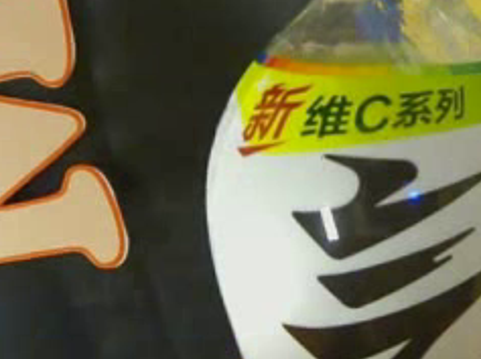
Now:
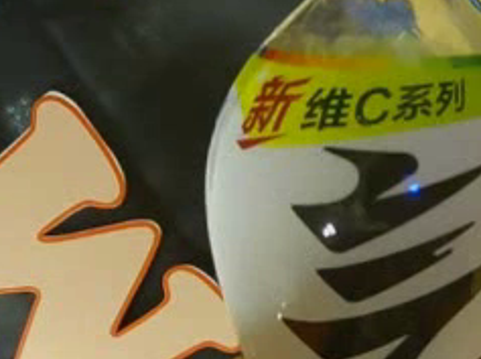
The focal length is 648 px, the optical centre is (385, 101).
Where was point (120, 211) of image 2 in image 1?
[57, 93]
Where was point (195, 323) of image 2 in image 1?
[79, 224]
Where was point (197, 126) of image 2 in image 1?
[165, 51]
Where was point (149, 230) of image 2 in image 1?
[75, 120]
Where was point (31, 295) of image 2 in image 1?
out of view
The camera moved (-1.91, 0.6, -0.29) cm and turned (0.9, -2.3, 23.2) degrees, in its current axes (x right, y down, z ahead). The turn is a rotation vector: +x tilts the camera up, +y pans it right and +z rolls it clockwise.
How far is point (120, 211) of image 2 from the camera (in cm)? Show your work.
Match in image 1: (57, 93)
Lens distortion: too large to triangulate
Estimated depth ≈ 66.7 cm
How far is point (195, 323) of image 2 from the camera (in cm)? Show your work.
Match in image 1: (79, 224)
Lens distortion: too large to triangulate
Estimated depth ≈ 64.2 cm
